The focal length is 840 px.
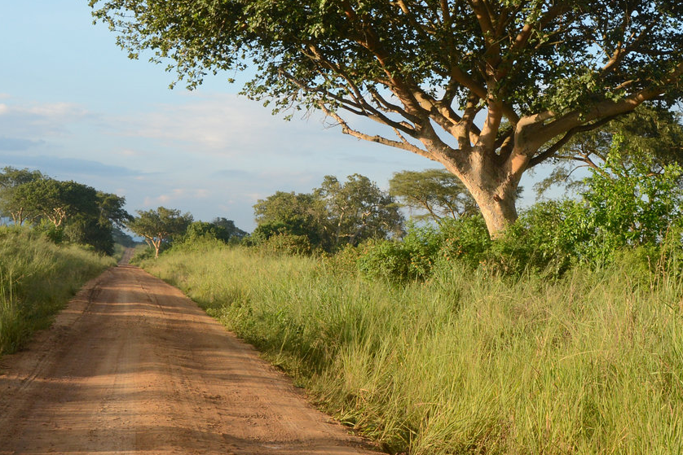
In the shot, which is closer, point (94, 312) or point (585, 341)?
point (585, 341)

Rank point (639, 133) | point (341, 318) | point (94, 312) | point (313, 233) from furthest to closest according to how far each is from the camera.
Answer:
point (313, 233)
point (639, 133)
point (94, 312)
point (341, 318)

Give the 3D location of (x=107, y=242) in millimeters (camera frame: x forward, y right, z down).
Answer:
(82687, -21628, 1155)

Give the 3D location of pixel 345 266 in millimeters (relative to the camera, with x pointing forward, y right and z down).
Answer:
(18043, 159, 802)

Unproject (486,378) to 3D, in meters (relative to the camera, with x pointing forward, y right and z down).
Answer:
(6.90, 1.22, 1.24)

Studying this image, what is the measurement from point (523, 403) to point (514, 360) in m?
0.75

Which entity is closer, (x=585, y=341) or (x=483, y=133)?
(x=585, y=341)

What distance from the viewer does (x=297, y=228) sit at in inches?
2081

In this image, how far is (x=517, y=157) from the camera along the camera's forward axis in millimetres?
20435

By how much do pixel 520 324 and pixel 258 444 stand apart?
275cm

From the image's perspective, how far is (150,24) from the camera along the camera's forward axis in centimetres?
1848

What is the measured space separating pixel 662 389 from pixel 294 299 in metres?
8.21

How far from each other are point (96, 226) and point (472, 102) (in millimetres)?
63171

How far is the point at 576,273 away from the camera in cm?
1063

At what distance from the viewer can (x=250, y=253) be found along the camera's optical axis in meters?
31.2

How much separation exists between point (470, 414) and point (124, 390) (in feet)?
12.7

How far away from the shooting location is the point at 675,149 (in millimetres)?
26081

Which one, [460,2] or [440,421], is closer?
[440,421]

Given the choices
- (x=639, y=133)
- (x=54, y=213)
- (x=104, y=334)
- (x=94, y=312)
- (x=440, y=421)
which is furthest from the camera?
(x=54, y=213)

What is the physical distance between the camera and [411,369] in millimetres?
8102

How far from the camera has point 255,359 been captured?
11395mm

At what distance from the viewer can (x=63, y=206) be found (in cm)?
7316

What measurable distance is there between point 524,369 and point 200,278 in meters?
22.2
